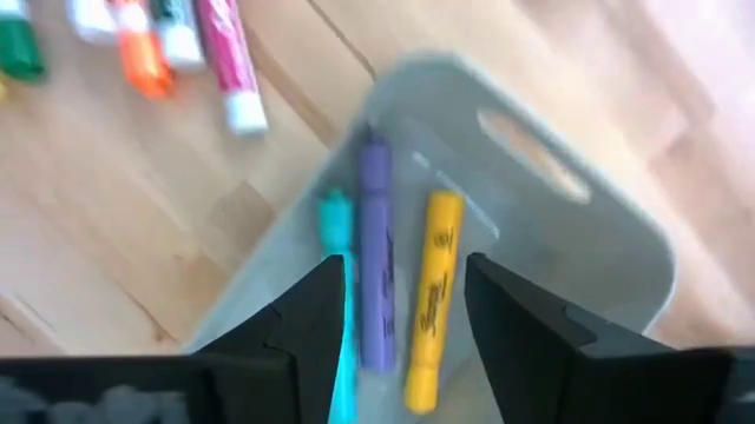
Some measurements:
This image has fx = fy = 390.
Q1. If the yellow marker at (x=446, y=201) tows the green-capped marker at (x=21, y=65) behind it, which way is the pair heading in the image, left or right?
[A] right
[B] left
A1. A

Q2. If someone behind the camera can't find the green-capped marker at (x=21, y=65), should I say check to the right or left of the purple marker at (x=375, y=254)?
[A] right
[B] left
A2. B

